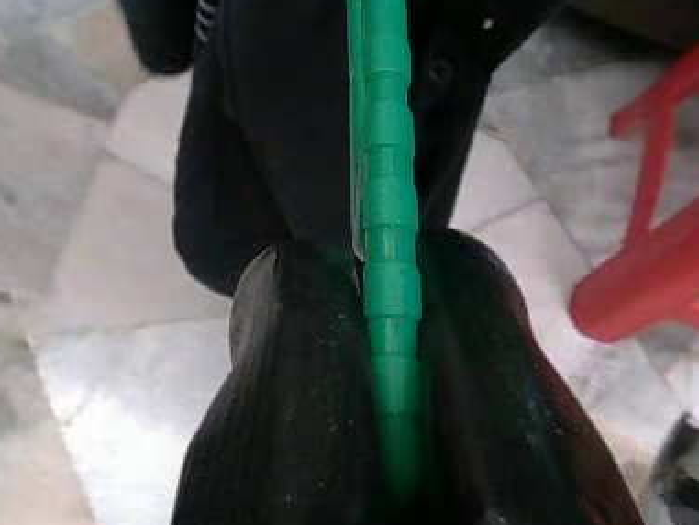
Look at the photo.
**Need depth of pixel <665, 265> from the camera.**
Looking through the camera, pixel <665, 265> is about 776 mm away.

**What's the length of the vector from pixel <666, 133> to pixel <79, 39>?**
Taking depth into account, pixel <666, 133> and pixel <79, 39> are 749 mm apart.

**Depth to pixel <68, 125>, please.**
Seen from the camera, pixel <68, 125> lies at a depth of 890 mm.

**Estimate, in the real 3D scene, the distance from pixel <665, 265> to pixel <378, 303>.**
The distance from pixel <665, 265> to pixel <378, 303> is 772 mm.

